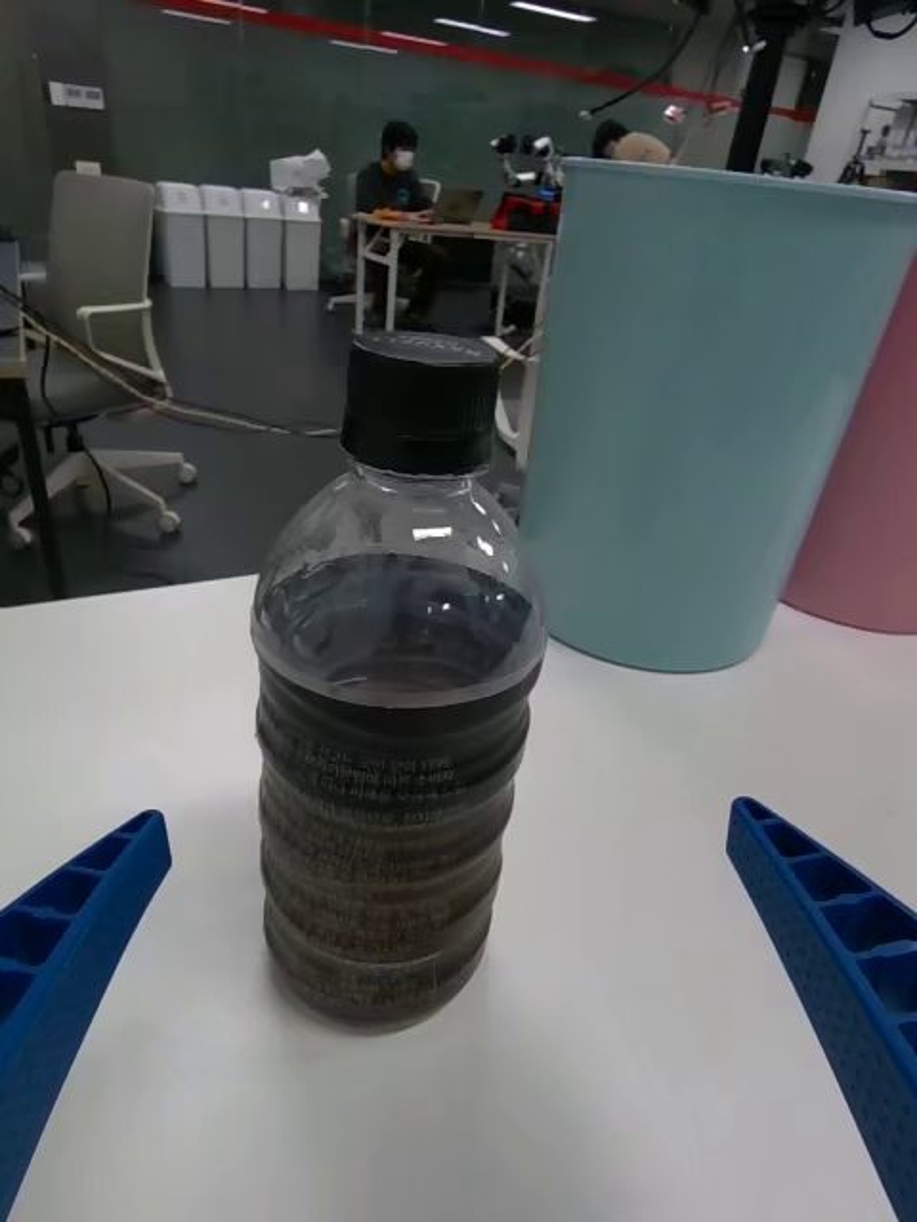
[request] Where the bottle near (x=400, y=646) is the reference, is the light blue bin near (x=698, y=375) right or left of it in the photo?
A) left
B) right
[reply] B)
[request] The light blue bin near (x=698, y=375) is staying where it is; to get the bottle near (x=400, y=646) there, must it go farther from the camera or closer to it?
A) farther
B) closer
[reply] A)
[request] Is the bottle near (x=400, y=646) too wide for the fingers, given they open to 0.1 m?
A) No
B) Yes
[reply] A)
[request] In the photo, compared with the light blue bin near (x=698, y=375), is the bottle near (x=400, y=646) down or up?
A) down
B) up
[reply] A)
